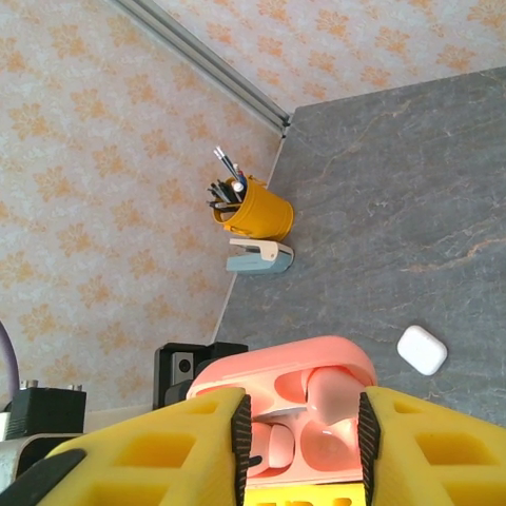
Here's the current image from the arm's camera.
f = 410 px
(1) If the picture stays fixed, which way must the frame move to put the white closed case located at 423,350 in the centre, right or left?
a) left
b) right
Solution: b) right
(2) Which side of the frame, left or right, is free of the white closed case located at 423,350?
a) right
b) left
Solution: b) left
